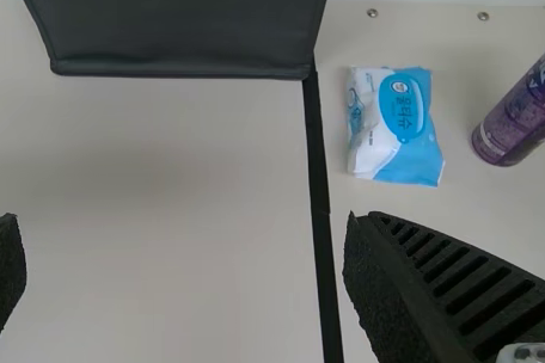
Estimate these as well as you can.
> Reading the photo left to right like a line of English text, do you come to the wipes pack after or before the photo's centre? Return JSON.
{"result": "after"}
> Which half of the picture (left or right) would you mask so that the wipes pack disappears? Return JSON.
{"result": "right"}
